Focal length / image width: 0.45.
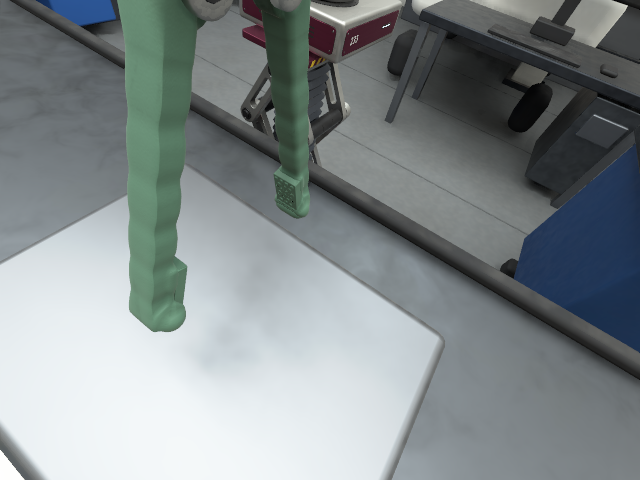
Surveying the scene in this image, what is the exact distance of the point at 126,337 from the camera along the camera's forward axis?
19.5 centimetres

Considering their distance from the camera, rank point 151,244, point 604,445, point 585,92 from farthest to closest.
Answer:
point 585,92 → point 604,445 → point 151,244

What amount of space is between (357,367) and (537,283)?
1.268 metres

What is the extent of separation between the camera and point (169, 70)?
83 millimetres

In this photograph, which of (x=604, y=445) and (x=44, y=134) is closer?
(x=604, y=445)

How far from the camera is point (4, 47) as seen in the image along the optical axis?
1.935 ft

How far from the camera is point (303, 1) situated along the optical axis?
11.2 centimetres

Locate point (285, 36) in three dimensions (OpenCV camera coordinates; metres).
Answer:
(-0.014, -0.080, 0.117)

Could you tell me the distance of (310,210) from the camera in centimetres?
46.8

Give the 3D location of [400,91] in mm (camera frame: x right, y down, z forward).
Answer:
(616, -1136, 2294)

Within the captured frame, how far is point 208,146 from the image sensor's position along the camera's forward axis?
0.518m

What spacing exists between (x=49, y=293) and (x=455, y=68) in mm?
4271

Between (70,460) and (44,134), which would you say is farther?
(44,134)

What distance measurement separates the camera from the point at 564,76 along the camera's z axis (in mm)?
1717

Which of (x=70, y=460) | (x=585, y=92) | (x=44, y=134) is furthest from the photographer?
(x=585, y=92)

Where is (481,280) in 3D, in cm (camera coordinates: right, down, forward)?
(22.9, 5.7, 42.5)

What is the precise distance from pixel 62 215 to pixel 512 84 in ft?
14.202

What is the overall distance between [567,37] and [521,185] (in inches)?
37.36

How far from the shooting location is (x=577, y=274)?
967 mm

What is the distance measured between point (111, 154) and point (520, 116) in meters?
3.055

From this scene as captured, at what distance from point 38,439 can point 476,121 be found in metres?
3.316

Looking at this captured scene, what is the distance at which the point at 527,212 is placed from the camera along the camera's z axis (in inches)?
82.62

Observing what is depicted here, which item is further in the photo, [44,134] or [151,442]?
[44,134]
